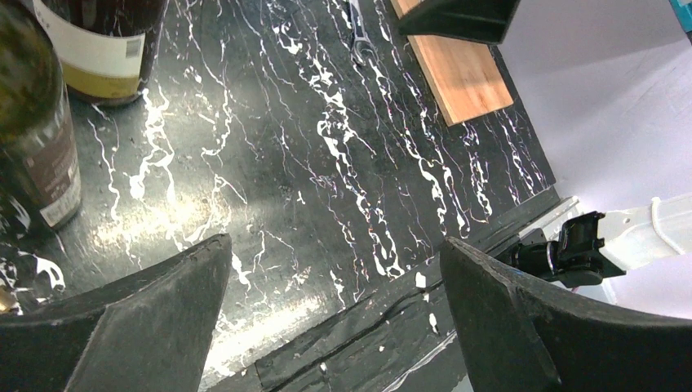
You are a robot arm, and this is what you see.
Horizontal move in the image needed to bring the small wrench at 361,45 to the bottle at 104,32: left.
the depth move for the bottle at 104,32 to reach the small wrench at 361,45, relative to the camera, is farther
